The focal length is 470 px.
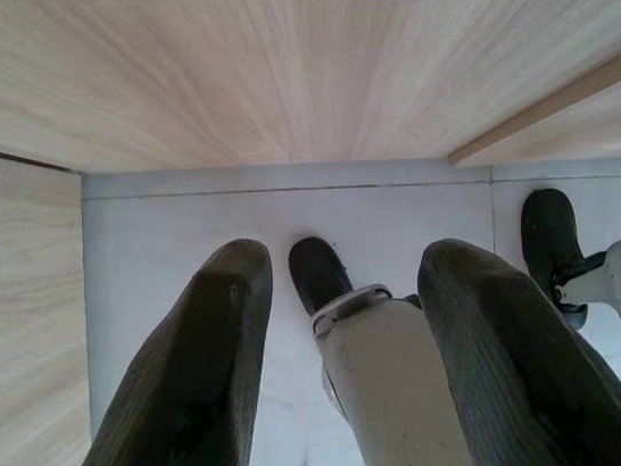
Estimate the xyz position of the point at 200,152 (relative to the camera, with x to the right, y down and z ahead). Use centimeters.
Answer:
(-12.3, -9.0, 51.9)

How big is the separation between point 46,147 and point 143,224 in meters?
0.22

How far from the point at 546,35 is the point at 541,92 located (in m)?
0.11

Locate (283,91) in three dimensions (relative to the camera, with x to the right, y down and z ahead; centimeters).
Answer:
(-1.8, -9.6, 31.0)

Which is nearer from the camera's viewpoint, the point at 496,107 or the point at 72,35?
the point at 72,35

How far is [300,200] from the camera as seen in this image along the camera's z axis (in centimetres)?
65.3

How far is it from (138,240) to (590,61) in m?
0.58

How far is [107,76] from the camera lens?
267 millimetres

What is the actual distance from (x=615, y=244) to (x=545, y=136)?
0.18 metres

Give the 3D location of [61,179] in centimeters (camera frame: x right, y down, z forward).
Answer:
(-31.5, -6.9, 58.6)

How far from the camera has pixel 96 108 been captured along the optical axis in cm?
32.6

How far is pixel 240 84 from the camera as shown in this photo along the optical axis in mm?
290

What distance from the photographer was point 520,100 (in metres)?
0.34

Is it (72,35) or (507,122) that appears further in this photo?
(507,122)

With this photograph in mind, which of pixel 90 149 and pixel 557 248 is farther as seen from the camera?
pixel 557 248

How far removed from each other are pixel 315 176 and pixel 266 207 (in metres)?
0.08

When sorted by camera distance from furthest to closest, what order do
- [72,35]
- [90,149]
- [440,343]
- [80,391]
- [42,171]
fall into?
[80,391], [42,171], [90,149], [72,35], [440,343]

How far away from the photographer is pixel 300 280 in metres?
0.64

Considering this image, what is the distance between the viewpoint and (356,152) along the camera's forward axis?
22.39 inches

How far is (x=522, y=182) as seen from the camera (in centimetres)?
64.8

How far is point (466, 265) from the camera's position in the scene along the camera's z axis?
0.272ft

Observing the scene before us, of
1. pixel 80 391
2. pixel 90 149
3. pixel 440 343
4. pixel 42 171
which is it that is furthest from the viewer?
pixel 80 391

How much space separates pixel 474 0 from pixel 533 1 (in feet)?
0.09
